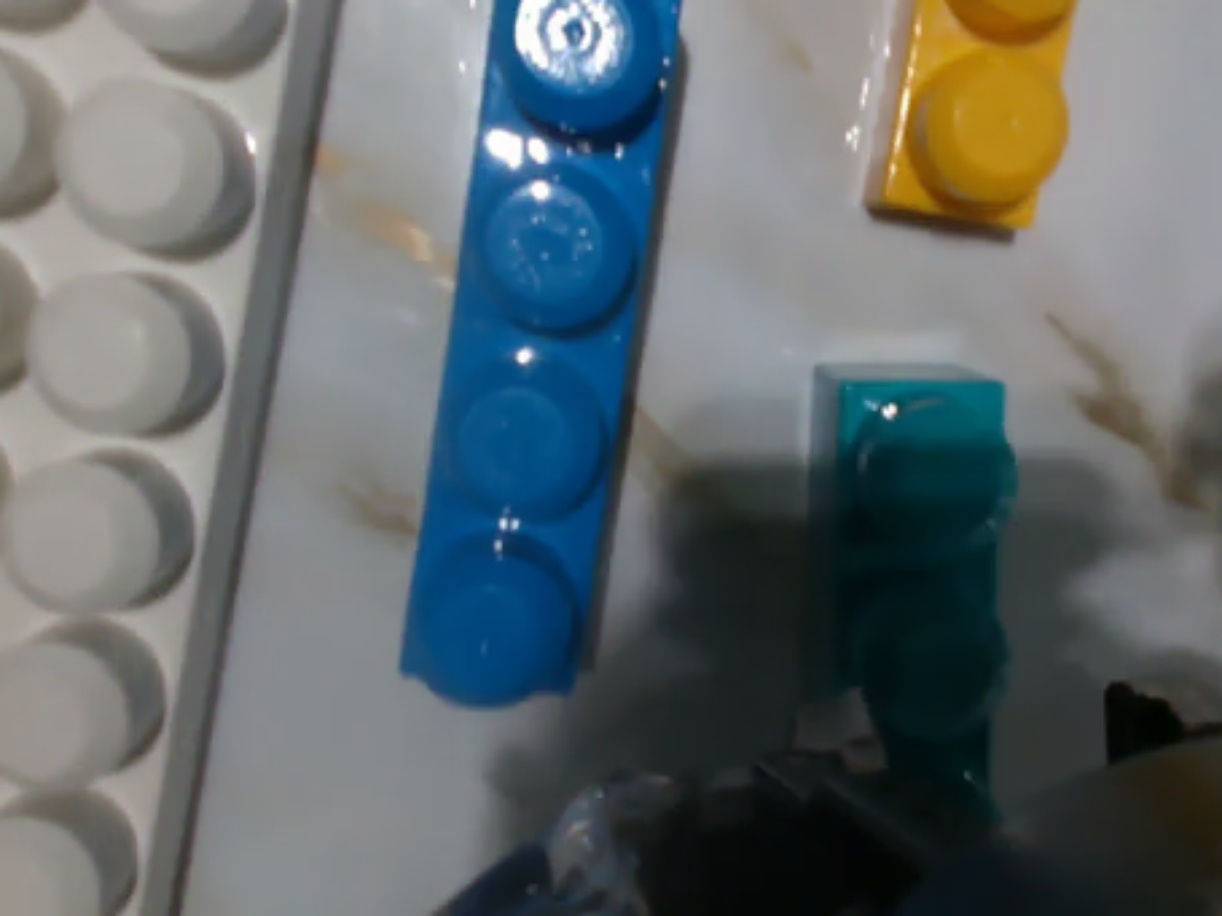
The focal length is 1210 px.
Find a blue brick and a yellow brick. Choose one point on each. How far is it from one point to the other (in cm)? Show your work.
Blue brick: pixel (573, 154), depth ≈ 20.6 cm
Yellow brick: pixel (978, 122), depth ≈ 21.7 cm
Offset across the image ≈ 7.1 cm
Depth offset = 21.7 - 20.6 = 1.1 cm
Total distance = √(offset across the image² + depth offset²) = √(7.1² + 1.1²) = 7.2 cm
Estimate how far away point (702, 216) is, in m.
0.250
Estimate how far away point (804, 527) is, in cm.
26.2
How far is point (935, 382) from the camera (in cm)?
21.9
